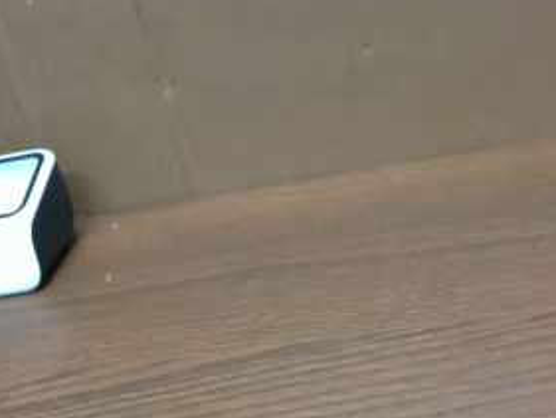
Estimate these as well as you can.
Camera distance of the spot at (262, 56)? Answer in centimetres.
59.7cm

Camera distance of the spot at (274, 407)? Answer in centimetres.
36.7cm

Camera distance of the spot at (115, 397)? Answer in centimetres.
40.4cm

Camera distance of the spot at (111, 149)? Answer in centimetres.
65.1cm

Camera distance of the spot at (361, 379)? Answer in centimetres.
37.2cm

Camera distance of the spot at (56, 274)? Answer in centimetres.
57.3cm

